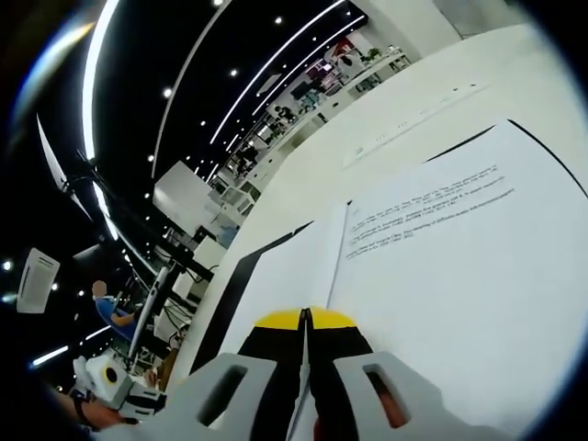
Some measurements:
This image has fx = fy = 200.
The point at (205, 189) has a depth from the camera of 431.9 cm.
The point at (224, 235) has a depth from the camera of 386.4 cm.
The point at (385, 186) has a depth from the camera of 17.1 cm.
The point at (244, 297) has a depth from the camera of 26.6 cm.
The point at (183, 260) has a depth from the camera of 50.7 cm.
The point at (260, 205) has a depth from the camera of 64.4 cm.
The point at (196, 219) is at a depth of 401.5 cm.
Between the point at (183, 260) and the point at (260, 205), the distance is 31.3 cm.
